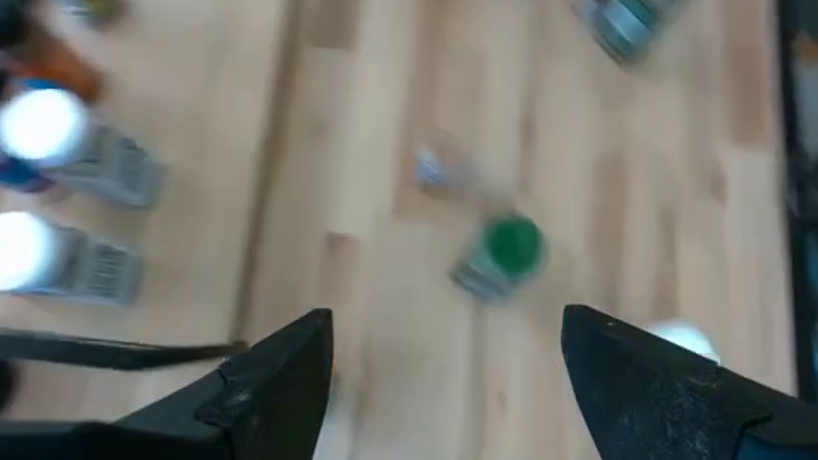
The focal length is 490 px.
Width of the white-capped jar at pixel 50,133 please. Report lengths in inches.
Best guess: 2 inches.

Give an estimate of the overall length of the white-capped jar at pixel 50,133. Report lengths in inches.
4 inches or so.

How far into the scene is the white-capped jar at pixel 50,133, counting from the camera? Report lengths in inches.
11 inches from the camera.

